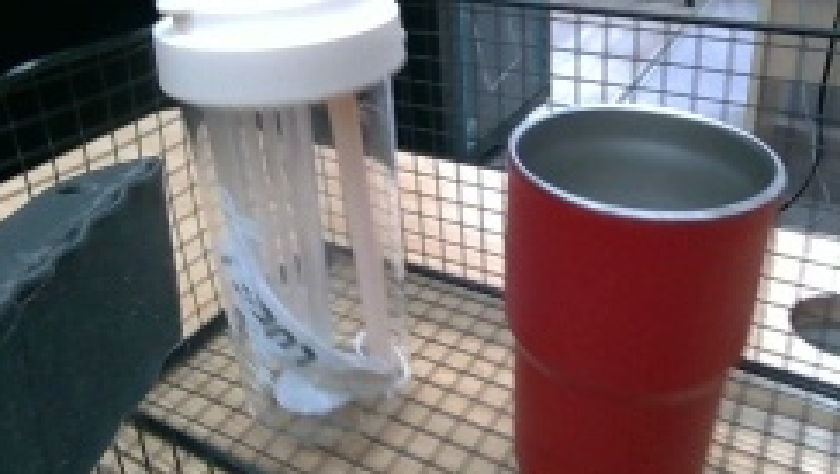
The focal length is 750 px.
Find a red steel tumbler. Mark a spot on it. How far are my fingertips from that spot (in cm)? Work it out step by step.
Where the fingertips would meet: at (538, 178), depth ≈ 11.2 cm
Red steel tumbler: at (637, 306), depth ≈ 21.0 cm
Ahead = object depth − fingertip depth = 21.0 − 11.2 = 9.8 cm
Right of the fingertips ≈ 3.5 cm
Down from the fingertips ≈ 4.1 cm
Distance = √(ahead² + right² + down²) = √(9.8² + 3.5² + 4.1²) = 11.2 cm
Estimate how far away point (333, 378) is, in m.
0.292
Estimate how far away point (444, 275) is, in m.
0.417
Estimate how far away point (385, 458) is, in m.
0.307
